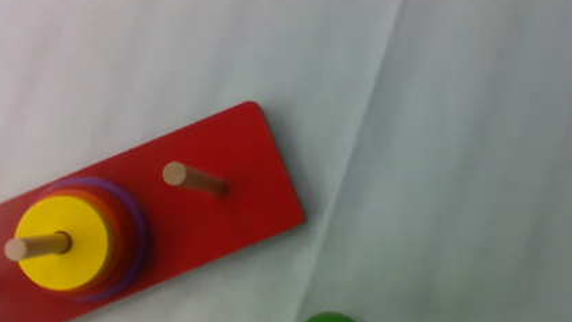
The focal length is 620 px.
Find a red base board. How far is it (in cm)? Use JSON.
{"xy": [203, 225], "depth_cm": 26.9}
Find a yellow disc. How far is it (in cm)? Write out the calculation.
Position in the image: (60, 271)
Edges: (64, 196), (64, 290)
Size in the image = 290 - 196 = 94 px
Real size ≈ 3.6 cm
Depth = focal length × real size / size in the image = 620 × 3.6 / 94 = 23.7 cm
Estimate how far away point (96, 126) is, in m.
0.284
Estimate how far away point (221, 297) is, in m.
0.279
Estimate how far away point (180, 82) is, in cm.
28.3
